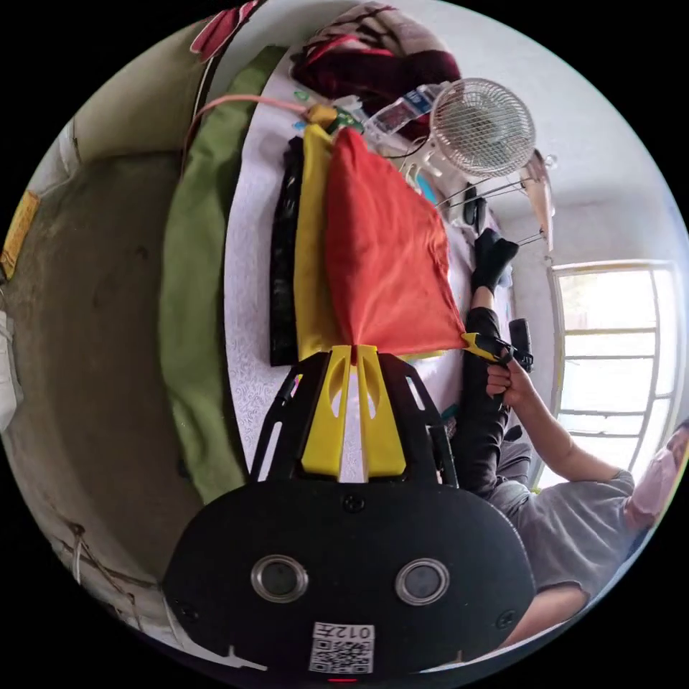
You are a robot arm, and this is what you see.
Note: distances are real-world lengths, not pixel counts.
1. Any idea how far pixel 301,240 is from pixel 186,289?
About 136 mm, straight-line.
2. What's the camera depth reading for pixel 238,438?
That's 192 mm.
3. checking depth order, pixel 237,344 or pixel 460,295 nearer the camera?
Pixel 237,344 sits closer.
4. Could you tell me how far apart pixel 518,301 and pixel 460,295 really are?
~1612 mm
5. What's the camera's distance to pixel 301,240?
I'd estimate 210 mm.
